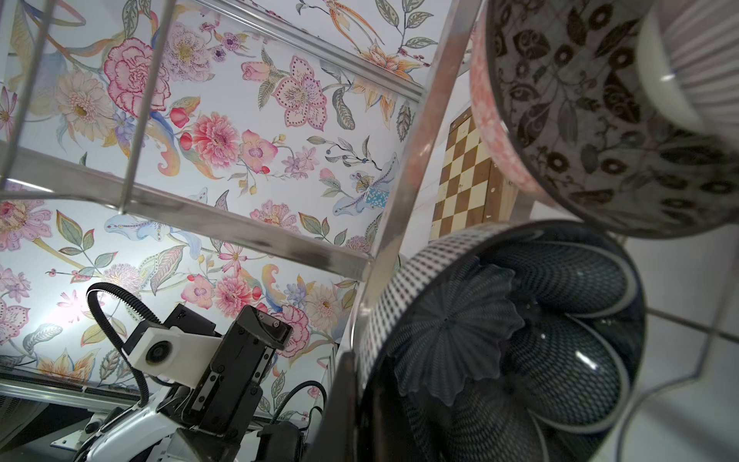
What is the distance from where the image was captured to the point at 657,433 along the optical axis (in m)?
0.127

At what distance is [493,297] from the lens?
12.4 centimetres

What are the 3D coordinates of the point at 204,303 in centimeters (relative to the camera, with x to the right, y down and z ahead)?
(-45.0, 22.9, 74.7)

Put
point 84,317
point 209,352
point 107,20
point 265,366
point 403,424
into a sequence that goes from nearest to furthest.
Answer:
point 403,424 → point 209,352 → point 265,366 → point 107,20 → point 84,317

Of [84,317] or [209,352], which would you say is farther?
[84,317]

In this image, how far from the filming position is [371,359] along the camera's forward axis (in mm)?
72

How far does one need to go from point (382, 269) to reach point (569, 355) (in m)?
0.088

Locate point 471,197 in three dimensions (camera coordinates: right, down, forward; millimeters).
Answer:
(122, -22, 281)

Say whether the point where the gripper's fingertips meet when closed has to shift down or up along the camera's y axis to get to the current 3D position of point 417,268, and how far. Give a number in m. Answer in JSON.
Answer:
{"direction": "up", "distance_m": 0.036}

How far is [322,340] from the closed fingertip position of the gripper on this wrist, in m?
0.798

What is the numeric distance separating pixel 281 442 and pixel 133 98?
799 mm

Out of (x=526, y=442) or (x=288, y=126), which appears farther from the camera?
(x=288, y=126)

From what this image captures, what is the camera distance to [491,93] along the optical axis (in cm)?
7.9

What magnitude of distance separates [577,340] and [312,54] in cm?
75.7

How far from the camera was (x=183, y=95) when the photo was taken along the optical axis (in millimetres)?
651

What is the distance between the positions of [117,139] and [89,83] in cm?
12.8

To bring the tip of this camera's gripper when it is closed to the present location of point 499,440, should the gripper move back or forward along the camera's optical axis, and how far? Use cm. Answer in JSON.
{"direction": "forward", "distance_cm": 2.1}

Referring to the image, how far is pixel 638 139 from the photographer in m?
0.119

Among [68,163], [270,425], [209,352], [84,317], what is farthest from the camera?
[84,317]

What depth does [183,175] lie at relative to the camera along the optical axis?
682 mm

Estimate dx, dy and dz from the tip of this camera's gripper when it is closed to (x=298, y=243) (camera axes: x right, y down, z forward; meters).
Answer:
(-0.029, -0.039, 0.032)

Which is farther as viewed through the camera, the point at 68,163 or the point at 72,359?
the point at 72,359

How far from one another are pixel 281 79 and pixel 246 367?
0.632m

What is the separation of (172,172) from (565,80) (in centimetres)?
81.0

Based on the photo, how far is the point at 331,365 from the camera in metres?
0.777

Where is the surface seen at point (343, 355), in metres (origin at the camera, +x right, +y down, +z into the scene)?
(-0.006, 0.044, 0.088)

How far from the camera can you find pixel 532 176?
79 millimetres
